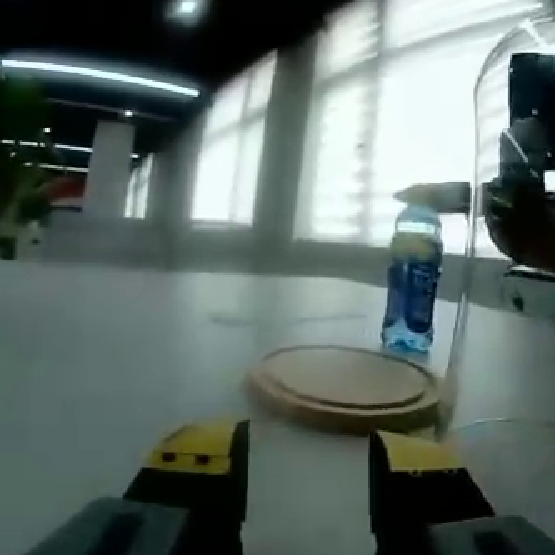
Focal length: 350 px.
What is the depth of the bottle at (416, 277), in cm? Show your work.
True size ≈ 6.5 cm
Edges: (389, 275), (437, 280)
Apparent size = √((437 - 389)² + (280 - 275)²) = 48 px
Depth = focal length × true size / apparent size = 350 × 6.5 / 48 = 47.4 cm
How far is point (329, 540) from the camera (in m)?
0.127
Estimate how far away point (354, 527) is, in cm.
13.7
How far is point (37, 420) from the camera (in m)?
0.167
